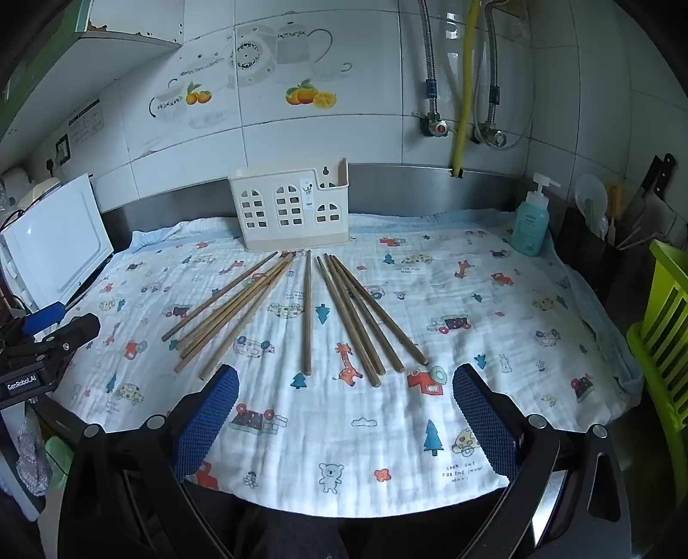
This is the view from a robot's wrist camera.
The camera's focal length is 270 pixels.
How much further away from here is the spot at pixel (515, 346) than the spot at pixel (340, 510)? Tell me briefly.
11.0cm.
How far would I have to move to get from the spot at pixel (292, 213) to the spot at pixel (340, 510) in a straight line? Tell me briefly.
Estimated: 40.3cm.
Please tell me the depth of the spot at pixel (285, 361) as seen from the camera. Tell me briefly.
Estimated at 27.1cm.
Checking: how far is the spot at pixel (292, 213) from my camera right now? Tell me briefly.
The depth is 41.4cm.
Which is further into the scene, the spot at pixel (233, 195) or the spot at pixel (416, 327)? Tell me briefly.
The farther one is the spot at pixel (233, 195).
depth from camera for the spot at pixel (443, 189)
Tell me briefly.
The depth is 51.8cm.
